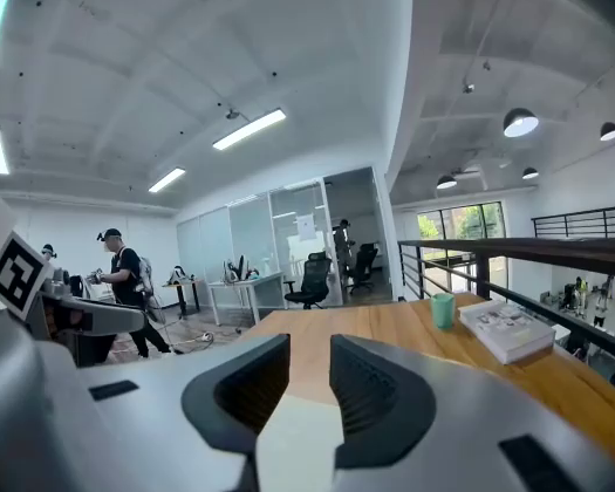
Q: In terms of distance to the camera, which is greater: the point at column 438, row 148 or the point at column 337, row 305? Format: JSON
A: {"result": "point at column 438, row 148"}
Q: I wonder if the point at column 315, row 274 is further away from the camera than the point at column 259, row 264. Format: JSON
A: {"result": false}
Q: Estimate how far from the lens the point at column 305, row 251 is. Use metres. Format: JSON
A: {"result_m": 3.17}
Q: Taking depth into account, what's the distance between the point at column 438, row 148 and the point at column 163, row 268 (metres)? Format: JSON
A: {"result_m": 8.02}
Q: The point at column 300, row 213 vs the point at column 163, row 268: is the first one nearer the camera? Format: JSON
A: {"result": true}
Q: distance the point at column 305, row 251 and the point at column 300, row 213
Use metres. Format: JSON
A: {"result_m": 0.69}
